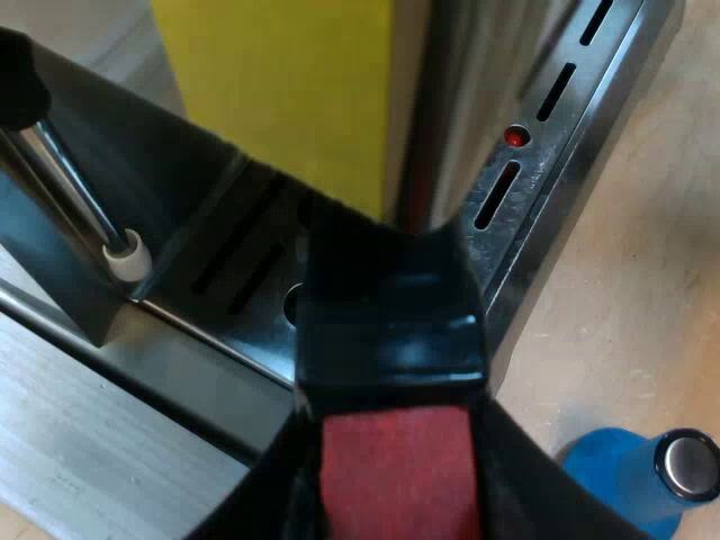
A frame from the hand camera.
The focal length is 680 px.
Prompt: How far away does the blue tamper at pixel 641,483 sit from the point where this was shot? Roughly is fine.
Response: 24 centimetres

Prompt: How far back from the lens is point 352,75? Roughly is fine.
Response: 6 centimetres

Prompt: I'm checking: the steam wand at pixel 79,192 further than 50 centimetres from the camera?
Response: no

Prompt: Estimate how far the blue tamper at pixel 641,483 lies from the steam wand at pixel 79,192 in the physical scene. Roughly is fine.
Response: 20 centimetres

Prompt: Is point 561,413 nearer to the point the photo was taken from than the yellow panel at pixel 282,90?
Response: no

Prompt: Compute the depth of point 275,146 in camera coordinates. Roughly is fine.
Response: 8 centimetres

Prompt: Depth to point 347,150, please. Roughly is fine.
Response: 7 centimetres

